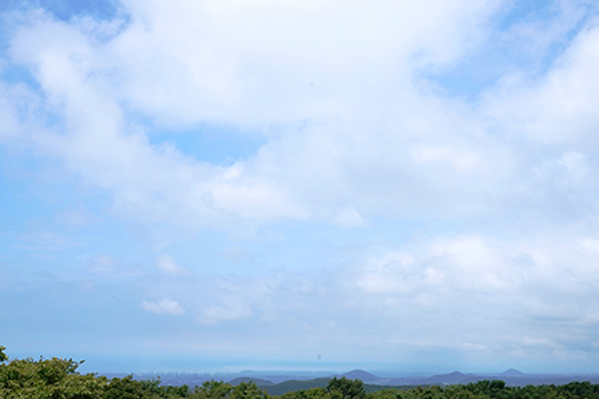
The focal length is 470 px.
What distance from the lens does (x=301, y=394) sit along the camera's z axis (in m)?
44.9

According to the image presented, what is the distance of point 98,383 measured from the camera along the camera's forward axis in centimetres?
1026

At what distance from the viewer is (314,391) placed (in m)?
46.2

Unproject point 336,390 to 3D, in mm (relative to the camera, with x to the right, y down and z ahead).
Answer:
(3983, 21631, 51562)

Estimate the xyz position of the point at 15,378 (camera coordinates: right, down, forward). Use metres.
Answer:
(-6.45, 4.09, 9.90)

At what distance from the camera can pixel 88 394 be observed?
32.1 feet

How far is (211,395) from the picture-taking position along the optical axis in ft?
116

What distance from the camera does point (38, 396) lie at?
8.53 m

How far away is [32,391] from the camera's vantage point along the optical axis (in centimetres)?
864

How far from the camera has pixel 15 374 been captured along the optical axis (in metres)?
9.95

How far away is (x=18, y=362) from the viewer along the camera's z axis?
11.2m

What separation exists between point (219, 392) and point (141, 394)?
988 centimetres

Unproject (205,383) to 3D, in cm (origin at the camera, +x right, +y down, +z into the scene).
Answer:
(-801, 1569, 3799)
